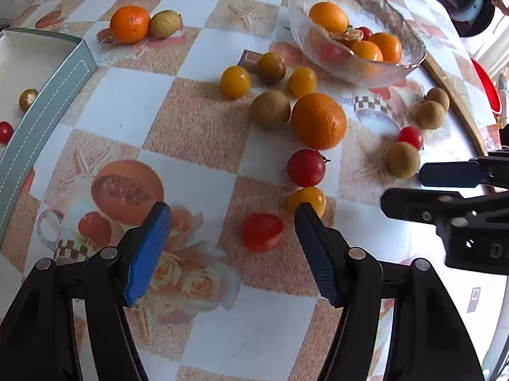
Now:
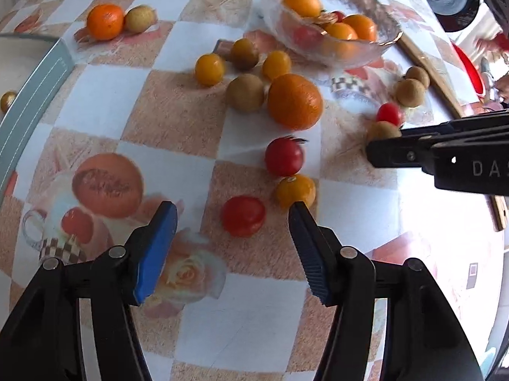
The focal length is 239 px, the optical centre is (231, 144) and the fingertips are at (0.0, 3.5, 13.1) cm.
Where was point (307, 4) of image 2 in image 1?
[334, 19]
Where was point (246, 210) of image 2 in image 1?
[264, 227]
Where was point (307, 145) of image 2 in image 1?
[328, 164]
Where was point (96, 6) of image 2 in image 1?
[121, 8]
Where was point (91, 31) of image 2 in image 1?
[114, 33]
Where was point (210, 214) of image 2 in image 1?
[229, 228]
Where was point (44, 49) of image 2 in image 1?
[66, 48]
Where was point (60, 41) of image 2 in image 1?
[83, 42]
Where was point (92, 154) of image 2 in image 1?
[113, 160]
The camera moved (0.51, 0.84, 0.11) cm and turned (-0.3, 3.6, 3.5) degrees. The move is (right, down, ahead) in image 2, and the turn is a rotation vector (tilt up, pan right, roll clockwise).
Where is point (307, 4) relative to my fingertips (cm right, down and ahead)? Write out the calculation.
In image 1: (334, 19)
Lens distortion: too large to triangulate
Estimated depth ≈ 17.5 cm
Right of the camera ≈ 6.6 cm
Down from the camera ≈ -12.2 cm
From the fingertips = (right, down, depth) - fingertips = (6.6, -12.2, 17.5) - (0.0, 3.5, 13.1) = (6.6, -15.7, 4.4) cm
Would the fingertips close on that exact spot? no
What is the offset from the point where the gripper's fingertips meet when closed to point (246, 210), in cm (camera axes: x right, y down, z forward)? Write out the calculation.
In image 1: (264, 227)
Lens distortion: too large to triangulate
Estimated depth ≈ 11.4 cm
Right of the camera ≈ 0.7 cm
Down from the camera ≈ 3.3 cm
From the fingertips = (right, down, depth) - fingertips = (0.7, 3.3, 11.4) - (0.0, 3.5, 13.1) = (0.7, -0.2, -1.7) cm
Would the fingertips close on that exact spot? yes
